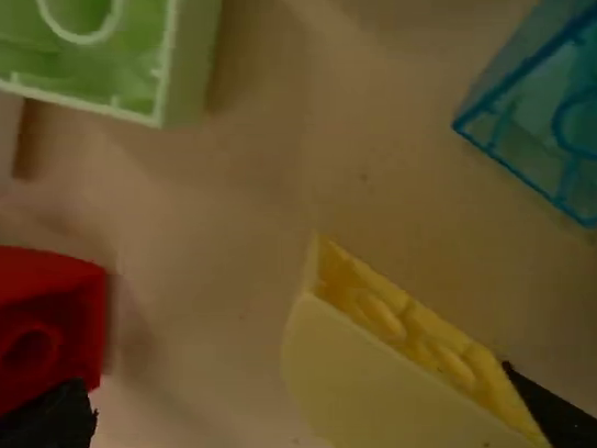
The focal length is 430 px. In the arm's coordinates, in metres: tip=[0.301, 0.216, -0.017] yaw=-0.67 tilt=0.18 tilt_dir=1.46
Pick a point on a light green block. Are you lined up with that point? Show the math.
Light green block: pixel (94, 42)
Going straight down, the gripper lands at: (295, 376)
Offset right in the image ≈ -0.028 m
Offset up in the image ≈ 0.071 m
Image right, in the arm's axes = (cos(yaw), sin(yaw)) = (cos(-0.67), sin(-0.67)) = (0.784, -0.621)
Image up, in the arm's axes = (-sin(yaw), cos(yaw)) = (0.621, 0.784)
Move = offset right · image right + offset up · image up = -0.028 · (0.784, -0.621) + 0.071 · (0.621, 0.784) = (0.022, 0.073) m
New position = tip + move = (0.301, 0.216) + (0.022, 0.073) = (0.323, 0.289) m
Length of the move = √(0.022² + 0.073²) = 0.076 m
Lined up (within 0.02 m)? 0.076 ≥ 0.02, so no
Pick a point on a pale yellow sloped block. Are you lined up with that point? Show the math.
Pale yellow sloped block: pixel (402, 398)
Going straight down, the gripper lands at: (295, 376)
Offset right in the image ≈ 0.019 m
Offset up in the image ≈ 0.018 m, after correcting for the viewing angle (in raw pixels, the point is below the landing spot)
Image right, in the arm's axes = (cos(yaw), sin(yaw)) = (cos(-0.67), sin(-0.67)) = (0.784, -0.621)
Image up, in the arm's axes = (-sin(yaw), cos(yaw)) = (0.621, 0.784)
Move = offset right · image right + offset up · image up = 0.019 · (0.784, -0.621) + 0.018 · (0.621, 0.784) = (0.026, 0.002) m
New position = tip + move = (0.301, 0.216) + (0.026, 0.002) = (0.327, 0.218) m
Length of the move = √(0.026² + 0.002²) = 0.026 m
Lined up (within 0.02 m)? 0.026 ≥ 0.02, so no
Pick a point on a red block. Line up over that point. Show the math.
Red block: pixel (23, 339)
Going straight down, the gripper lands at: (295, 376)
Offset right in the image ≈ -0.056 m
Offset up in the image ≈ 0.016 m
Image right, in the arm's axes = (cos(yaw), sin(yaw)) = (cos(-0.67), sin(-0.67)) = (0.784, -0.621)
Image up, in the arm's axes = (-sin(yaw), cos(yaw)) = (0.621, 0.784)
Move = offset right · image right + offset up · image up = -0.056 · (0.784, -0.621) + 0.016 · (0.621, 0.784) = (-0.034, 0.047) m
New position = tip + move = (0.301, 0.216) + (-0.034, 0.047) = (0.267, 0.263) m
Length of the move = √((-0.034)² + 0.047²) = 0.058 m
Lined up to begin with (within 0.02 m)? 0.058 ≥ 0.02, so no
